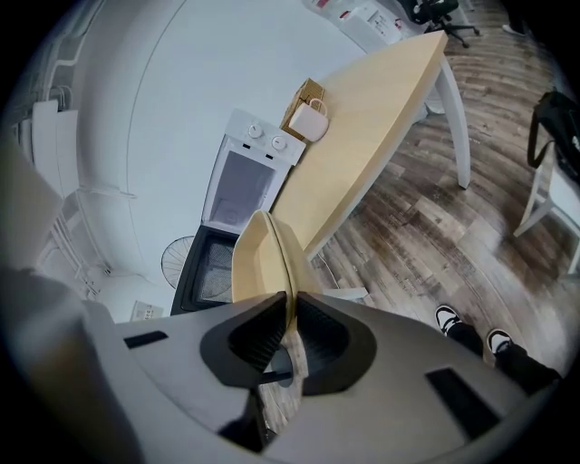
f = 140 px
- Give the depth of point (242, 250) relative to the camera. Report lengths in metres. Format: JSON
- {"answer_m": 0.235}
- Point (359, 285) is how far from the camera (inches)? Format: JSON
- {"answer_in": 35.6}
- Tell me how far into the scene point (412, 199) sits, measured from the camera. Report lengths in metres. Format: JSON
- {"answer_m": 0.715}
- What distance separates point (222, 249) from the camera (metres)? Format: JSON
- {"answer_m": 0.478}
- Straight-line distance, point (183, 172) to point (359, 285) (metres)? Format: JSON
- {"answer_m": 1.743}
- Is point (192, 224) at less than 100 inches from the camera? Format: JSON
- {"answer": true}
